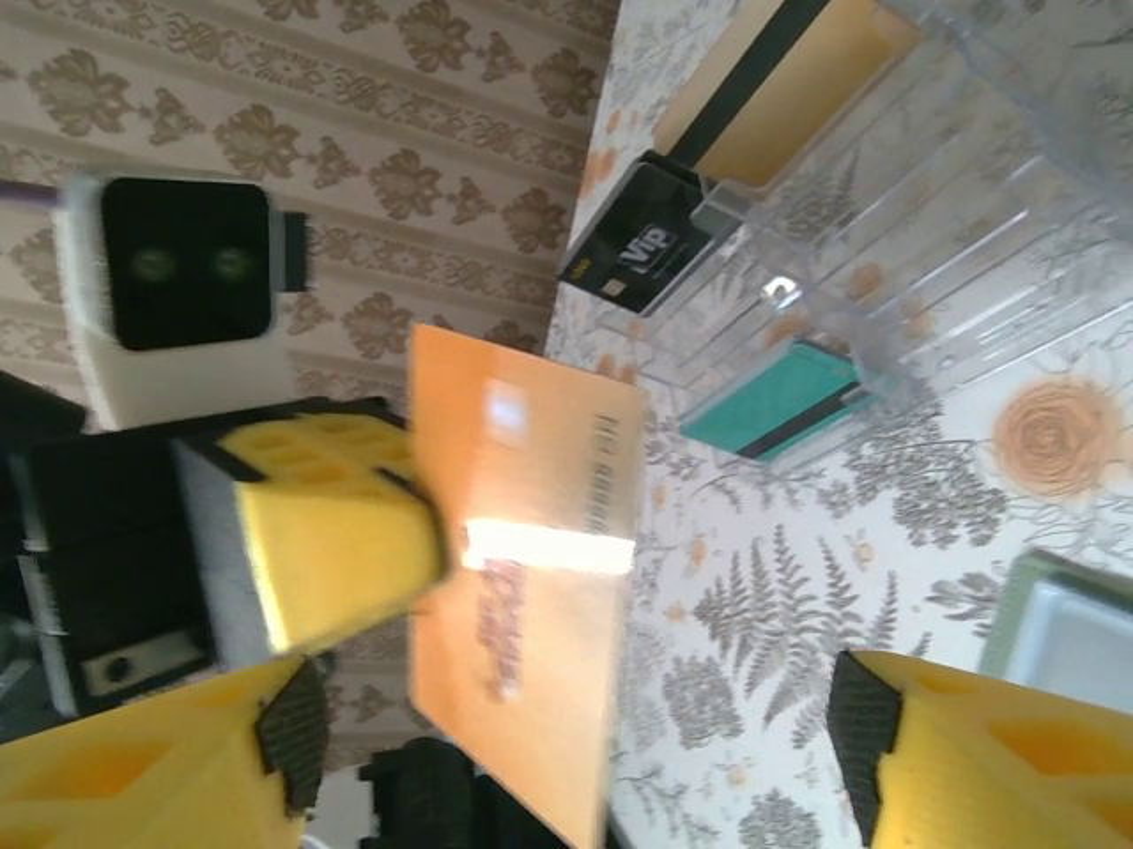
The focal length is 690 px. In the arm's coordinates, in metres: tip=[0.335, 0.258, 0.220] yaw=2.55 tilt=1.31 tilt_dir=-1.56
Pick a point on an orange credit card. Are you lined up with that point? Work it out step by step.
Orange credit card: pixel (523, 602)
Where the gripper would land if it went straight down: right of the image
Gap right in the image ≈ -0.021 m
Gap up in the image ≈ 0.016 m
Image right, in the arm's axes = (cos(yaw), sin(yaw)) = (cos(2.55), sin(2.55)) = (-0.830, 0.558)
Image up, in the arm's axes = (-sin(yaw), cos(yaw)) = (-0.558, -0.830)
Move = gap right × image right + gap up × image up = -0.021 × (-0.830, 0.558) + 0.016 × (-0.558, -0.830) = (0.009, -0.025) m
New position = tip + move = (0.335, 0.258) + (0.009, -0.025) = (0.344, 0.233) m
Distance to move = √(0.009² + (-0.025)²) = 0.027 m
Lined up (within 0.02 m)? 0.027 ≥ 0.02, so no
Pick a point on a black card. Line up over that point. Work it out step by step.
Black card: pixel (647, 248)
Where the gripper would land if it went straight down: right of the image
Gap right in the image ≈ -0.119 m
Gap up in the image ≈ 0.211 m
Image right, in the arm's axes = (cos(yaw), sin(yaw)) = (cos(2.55), sin(2.55)) = (-0.830, 0.558)
Image up, in the arm's axes = (-sin(yaw), cos(yaw)) = (-0.558, -0.830)
Move = gap right × image right + gap up × image up = -0.119 × (-0.830, 0.558) + 0.211 × (-0.558, -0.830) = (-0.019, -0.242) m
New position = tip + move = (0.335, 0.258) + (-0.019, -0.242) = (0.316, 0.016) m
Distance to move = √((-0.019)² + (-0.242)²) = 0.243 m
Lined up to begin with (within 0.02 m)? 0.243 ≥ 0.02, so no
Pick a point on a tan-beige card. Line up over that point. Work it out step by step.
Tan-beige card: pixel (788, 80)
Where the gripper would land if it went straight down: right of the image
Gap right in the image ≈ -0.021 m
Gap up in the image ≈ 0.209 m
Image right, in the arm's axes = (cos(yaw), sin(yaw)) = (cos(2.55), sin(2.55)) = (-0.830, 0.558)
Image up, in the arm's axes = (-sin(yaw), cos(yaw)) = (-0.558, -0.830)
Move = gap right × image right + gap up × image up = -0.021 × (-0.830, 0.558) + 0.209 × (-0.558, -0.830) = (-0.099, -0.185) m
New position = tip + move = (0.335, 0.258) + (-0.099, -0.185) = (0.236, 0.073) m
Distance to move = √((-0.099)² + (-0.185)²) = 0.210 m
Lined up to begin with (within 0.02 m)? 0.210 ≥ 0.02, so no
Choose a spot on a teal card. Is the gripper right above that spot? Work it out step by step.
Teal card: pixel (779, 398)
Where the gripper would land if it went straight down: right of the image
Gap right in the image ≈ -0.117 m
Gap up in the image ≈ 0.143 m
Image right, in the arm's axes = (cos(yaw), sin(yaw)) = (cos(2.55), sin(2.55)) = (-0.830, 0.558)
Image up, in the arm's axes = (-sin(yaw), cos(yaw)) = (-0.558, -0.830)
Move = gap right × image right + gap up × image up = -0.117 × (-0.830, 0.558) + 0.143 × (-0.558, -0.830) = (0.017, -0.184) m
New position = tip + move = (0.335, 0.258) + (0.017, -0.184) = (0.352, 0.074) m
Distance to move = √(0.017² + (-0.184)²) = 0.185 m
Lined up (within 0.02 m)? 0.185 ≥ 0.02, so no
